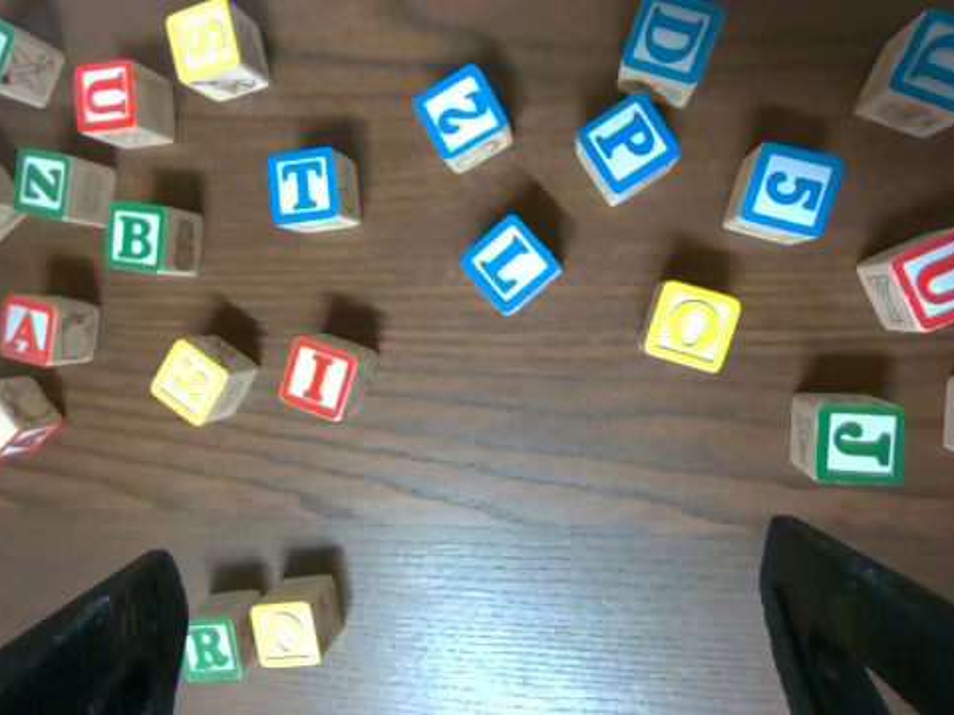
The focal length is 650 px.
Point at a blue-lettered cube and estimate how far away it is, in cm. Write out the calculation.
Location: (456, 108)
Endpoints: (430, 138), (498, 100)
Apparent size = √((498 - 430)² + (138 - 100)²) = 78 px
Actual size ≈ 3.1 cm
Depth = focal length · actual size / apparent size = 650 · 3.1 / 78 = 25.8 cm
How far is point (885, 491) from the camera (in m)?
0.268
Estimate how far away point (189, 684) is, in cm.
33.9
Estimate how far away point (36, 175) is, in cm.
29.8
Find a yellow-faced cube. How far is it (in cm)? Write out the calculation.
Location: (690, 324)
Endpoints: (647, 313), (731, 338)
Apparent size = √((731 - 647)² + (338 - 313)²) = 88 px
Actual size ≈ 3.3 cm
Depth = focal length · actual size / apparent size = 650 · 3.3 / 88 = 24.4 cm
